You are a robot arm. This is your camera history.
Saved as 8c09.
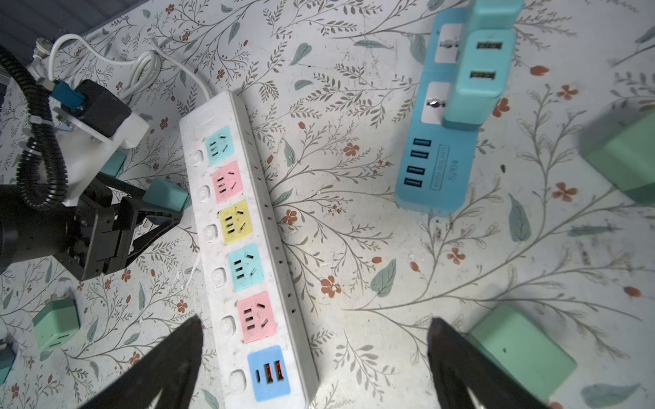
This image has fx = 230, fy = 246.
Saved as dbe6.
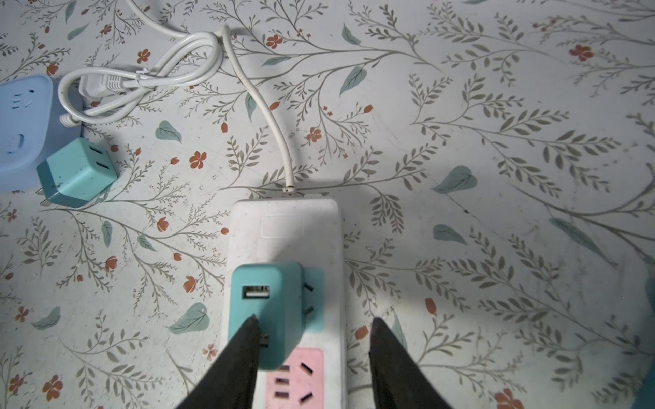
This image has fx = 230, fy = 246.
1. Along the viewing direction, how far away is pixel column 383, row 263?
Roughly 0.167 m.
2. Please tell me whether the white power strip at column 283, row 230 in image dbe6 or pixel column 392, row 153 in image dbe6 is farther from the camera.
Pixel column 392, row 153 in image dbe6.
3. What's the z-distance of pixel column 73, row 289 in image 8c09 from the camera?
Roughly 0.335 m.
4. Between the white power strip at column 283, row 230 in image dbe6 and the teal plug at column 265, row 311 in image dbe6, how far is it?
Roughly 0.060 m.
